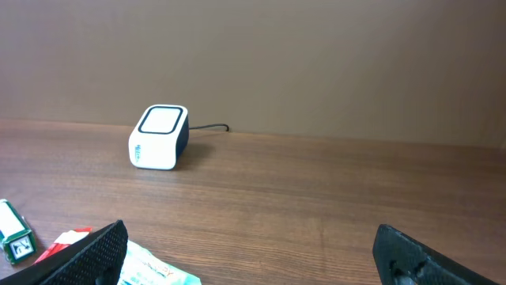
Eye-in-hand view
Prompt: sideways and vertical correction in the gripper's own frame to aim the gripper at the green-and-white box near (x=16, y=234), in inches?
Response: left 10.3 and down 5.5

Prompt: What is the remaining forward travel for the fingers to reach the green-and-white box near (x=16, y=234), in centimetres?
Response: 14.1

